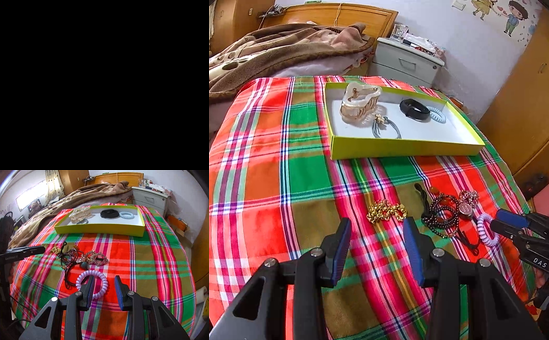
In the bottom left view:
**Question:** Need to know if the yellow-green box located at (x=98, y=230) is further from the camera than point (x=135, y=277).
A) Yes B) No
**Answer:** A) Yes

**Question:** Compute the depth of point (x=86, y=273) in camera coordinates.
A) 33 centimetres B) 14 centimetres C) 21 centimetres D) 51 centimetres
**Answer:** B) 14 centimetres

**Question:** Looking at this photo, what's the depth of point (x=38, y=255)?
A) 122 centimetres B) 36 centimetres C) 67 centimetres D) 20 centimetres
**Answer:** D) 20 centimetres

